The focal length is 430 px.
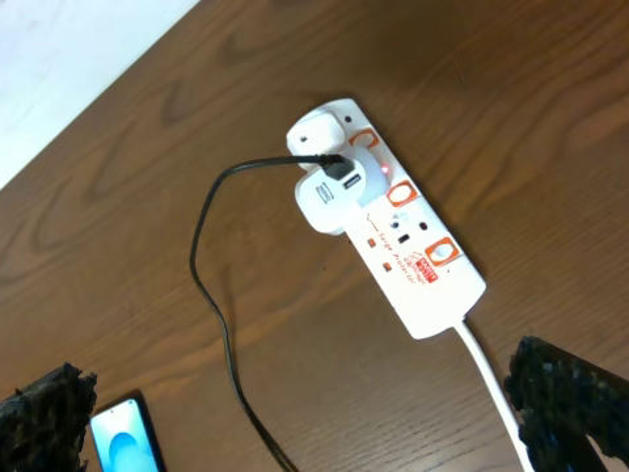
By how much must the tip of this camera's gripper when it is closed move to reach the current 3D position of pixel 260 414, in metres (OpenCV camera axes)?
(-0.042, 0.128, 0.289)

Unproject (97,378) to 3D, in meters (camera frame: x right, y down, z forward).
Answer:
(-0.240, 0.157, 0.451)

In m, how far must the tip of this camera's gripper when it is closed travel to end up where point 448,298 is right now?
0.25

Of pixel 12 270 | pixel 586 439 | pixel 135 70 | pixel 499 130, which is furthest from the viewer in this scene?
pixel 12 270

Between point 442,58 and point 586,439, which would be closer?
point 586,439

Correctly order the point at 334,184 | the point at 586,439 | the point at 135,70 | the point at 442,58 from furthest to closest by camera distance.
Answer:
the point at 135,70 > the point at 442,58 > the point at 334,184 > the point at 586,439

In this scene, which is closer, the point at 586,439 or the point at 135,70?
the point at 586,439

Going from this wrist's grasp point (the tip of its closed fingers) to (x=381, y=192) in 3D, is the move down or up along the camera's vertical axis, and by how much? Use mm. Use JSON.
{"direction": "up", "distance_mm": 67}

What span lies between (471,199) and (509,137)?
0.184 feet

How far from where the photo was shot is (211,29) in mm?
452

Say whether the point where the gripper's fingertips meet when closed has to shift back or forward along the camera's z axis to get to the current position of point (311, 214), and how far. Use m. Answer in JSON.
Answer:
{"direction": "forward", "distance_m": 0.233}

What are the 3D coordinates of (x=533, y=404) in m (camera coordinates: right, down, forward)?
(0.040, 0.031, 0.081)

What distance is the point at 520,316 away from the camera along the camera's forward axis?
1.061 feet

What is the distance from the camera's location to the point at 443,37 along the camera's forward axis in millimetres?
367

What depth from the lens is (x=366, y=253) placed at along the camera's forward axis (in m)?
0.34

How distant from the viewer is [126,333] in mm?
445

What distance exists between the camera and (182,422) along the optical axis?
410 mm

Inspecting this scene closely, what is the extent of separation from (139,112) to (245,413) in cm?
34.7

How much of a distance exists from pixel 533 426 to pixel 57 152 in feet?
1.92

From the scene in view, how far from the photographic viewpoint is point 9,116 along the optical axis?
17.90 inches

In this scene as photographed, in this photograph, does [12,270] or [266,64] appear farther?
[12,270]

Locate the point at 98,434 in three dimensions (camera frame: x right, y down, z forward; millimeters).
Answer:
(-229, 211, 433)

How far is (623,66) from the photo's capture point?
321 millimetres

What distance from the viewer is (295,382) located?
37.6 centimetres

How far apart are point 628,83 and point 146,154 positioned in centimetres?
43.8

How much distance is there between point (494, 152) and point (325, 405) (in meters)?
0.25

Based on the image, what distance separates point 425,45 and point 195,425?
40.8 cm
